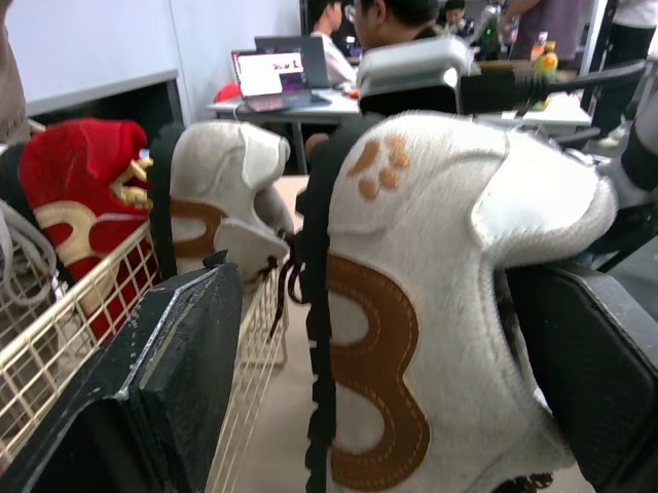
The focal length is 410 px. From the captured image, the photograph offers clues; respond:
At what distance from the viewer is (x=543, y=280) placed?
0.269 ft

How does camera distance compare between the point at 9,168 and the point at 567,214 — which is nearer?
the point at 567,214

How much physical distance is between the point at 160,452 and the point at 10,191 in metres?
0.213

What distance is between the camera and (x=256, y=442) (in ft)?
0.861

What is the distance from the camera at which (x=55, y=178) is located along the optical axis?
0.207m

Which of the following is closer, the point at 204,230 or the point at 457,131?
the point at 457,131

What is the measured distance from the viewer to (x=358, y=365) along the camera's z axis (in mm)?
91

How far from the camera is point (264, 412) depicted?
0.928 ft

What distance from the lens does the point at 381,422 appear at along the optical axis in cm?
8.8

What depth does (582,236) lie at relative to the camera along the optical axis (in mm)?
77

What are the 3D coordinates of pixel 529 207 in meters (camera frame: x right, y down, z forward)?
(0.038, -0.007, 0.076)

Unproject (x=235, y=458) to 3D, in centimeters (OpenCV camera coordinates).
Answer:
(-6.1, 13.5, 25.2)

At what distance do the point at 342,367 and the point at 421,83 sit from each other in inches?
4.47

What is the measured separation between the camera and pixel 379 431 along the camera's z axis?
0.291ft

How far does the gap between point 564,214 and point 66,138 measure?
233mm

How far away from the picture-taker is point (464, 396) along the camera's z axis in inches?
2.96

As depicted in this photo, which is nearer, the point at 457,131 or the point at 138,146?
the point at 457,131

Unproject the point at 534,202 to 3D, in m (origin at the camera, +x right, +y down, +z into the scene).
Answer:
(0.039, -0.008, 0.077)

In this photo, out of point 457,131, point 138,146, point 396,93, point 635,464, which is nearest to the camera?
point 635,464

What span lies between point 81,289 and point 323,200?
0.467 feet

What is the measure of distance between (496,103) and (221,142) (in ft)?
0.425

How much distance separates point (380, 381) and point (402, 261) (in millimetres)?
27

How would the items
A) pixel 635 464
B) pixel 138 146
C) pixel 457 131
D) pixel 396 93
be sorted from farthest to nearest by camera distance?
pixel 138 146 > pixel 396 93 > pixel 457 131 > pixel 635 464
